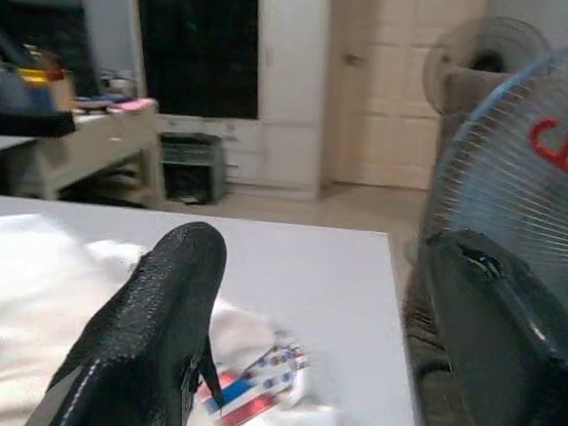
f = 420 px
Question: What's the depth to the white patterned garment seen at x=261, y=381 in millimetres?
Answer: 221 mm

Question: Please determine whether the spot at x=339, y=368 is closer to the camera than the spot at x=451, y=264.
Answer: nope

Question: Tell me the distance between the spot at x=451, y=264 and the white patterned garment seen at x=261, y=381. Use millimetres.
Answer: 162 mm

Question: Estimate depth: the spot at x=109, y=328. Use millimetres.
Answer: 62 mm

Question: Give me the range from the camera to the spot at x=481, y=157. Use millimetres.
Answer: 419 mm

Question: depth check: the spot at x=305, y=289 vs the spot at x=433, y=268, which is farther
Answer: the spot at x=305, y=289

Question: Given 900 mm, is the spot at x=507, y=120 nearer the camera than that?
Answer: yep

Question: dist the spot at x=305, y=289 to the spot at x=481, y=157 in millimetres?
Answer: 223 mm

